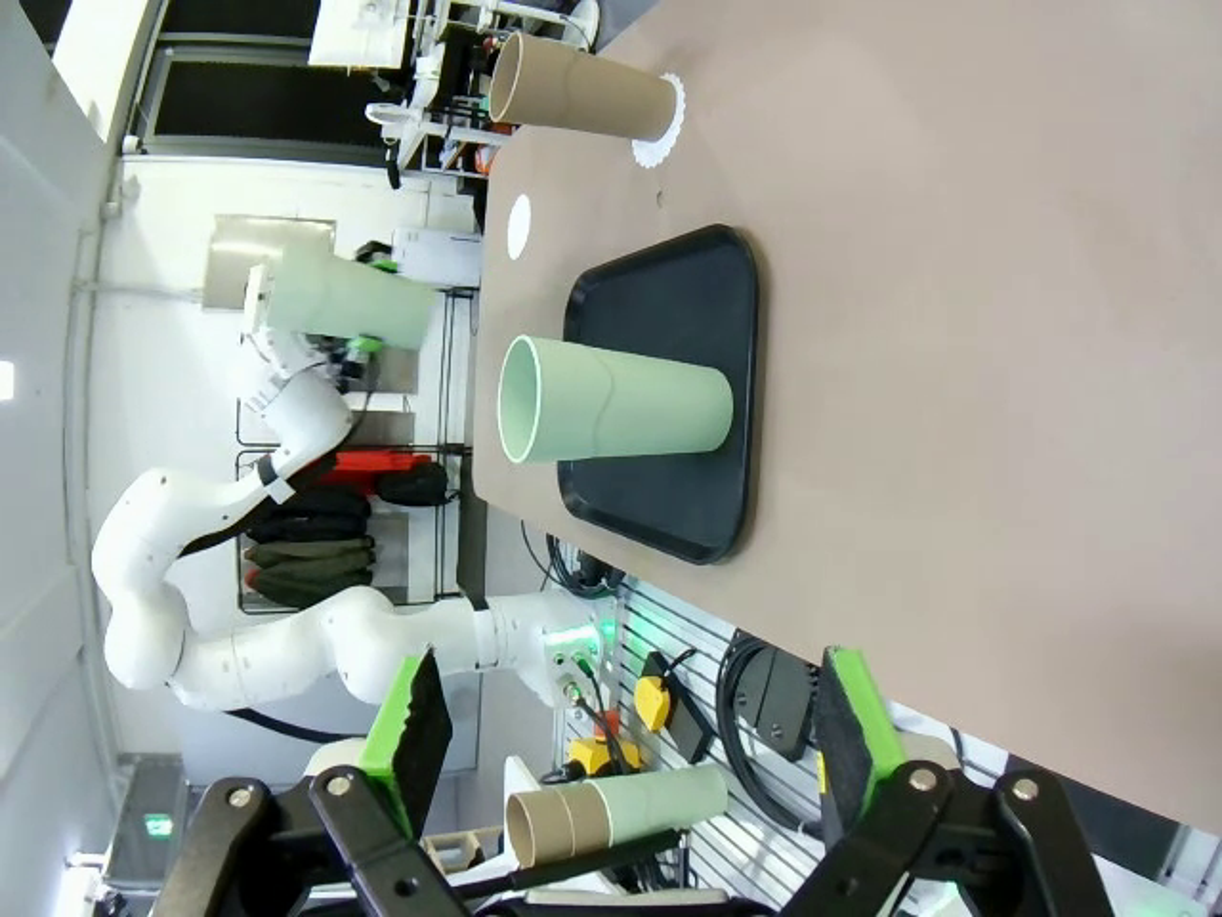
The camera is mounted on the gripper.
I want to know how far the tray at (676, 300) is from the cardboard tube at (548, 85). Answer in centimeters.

21.8 centimeters.

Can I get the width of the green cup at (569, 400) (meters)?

0.071 meters.

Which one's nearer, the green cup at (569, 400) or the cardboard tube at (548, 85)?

The green cup.

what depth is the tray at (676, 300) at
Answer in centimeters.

57.8 centimeters.

